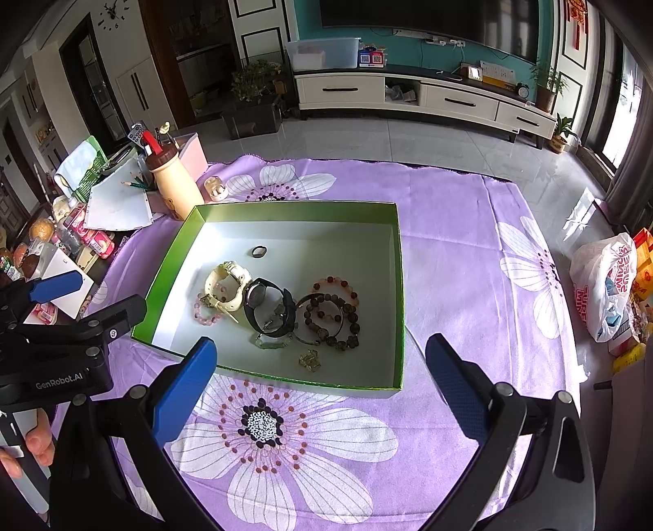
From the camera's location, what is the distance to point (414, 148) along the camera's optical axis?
1317 millimetres

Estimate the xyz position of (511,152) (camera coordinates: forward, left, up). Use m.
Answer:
(1.301, -1.372, 0.824)

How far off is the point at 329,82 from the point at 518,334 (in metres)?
1.743

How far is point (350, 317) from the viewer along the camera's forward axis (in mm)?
274

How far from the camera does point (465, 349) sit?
24.1 cm

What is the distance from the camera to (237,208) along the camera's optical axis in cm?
31.6

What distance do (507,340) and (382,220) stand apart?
0.221m

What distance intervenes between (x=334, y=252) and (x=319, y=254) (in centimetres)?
2.1

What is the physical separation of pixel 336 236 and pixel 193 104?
10.098ft

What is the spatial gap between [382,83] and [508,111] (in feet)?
3.153

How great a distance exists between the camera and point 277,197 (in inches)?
16.81

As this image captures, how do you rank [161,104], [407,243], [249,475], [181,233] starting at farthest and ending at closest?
[161,104], [407,243], [181,233], [249,475]

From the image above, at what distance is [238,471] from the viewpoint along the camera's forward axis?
18.6cm

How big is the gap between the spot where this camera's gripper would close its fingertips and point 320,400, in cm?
14.3

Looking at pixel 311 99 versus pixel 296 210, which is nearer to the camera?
pixel 296 210

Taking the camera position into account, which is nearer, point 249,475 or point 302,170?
point 249,475

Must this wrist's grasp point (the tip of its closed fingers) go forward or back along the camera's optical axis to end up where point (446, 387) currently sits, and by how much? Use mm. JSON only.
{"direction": "back", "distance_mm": 46}

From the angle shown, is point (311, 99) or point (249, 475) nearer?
point (249, 475)

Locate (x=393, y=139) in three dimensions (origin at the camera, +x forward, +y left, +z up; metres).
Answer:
(1.391, -0.441, 0.790)

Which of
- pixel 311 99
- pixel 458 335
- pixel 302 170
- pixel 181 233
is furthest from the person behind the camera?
pixel 311 99

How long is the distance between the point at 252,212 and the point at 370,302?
191mm

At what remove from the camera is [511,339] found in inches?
9.29

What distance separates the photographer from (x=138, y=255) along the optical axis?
381 millimetres

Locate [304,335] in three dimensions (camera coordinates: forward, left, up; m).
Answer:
(0.272, 0.020, -0.078)

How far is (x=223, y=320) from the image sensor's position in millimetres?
293

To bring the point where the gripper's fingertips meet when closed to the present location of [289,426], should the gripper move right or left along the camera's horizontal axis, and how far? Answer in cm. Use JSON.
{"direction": "left", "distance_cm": 3.5}

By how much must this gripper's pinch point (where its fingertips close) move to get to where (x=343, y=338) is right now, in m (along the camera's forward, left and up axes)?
(0.137, -0.021, -0.043)
